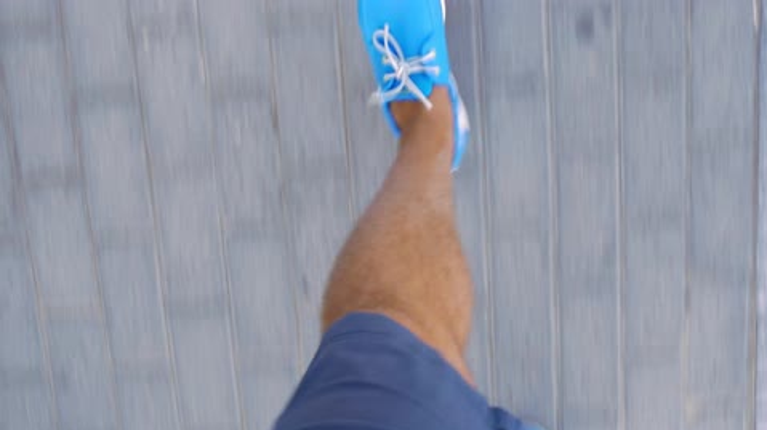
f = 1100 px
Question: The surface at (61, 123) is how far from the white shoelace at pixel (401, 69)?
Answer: approx. 41 centimeters

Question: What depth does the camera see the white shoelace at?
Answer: approx. 121 centimeters

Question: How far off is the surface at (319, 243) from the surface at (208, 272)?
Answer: approx. 14 centimeters

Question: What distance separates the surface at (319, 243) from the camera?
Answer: approx. 130 centimeters

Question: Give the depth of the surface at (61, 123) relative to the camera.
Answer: approx. 129 centimeters

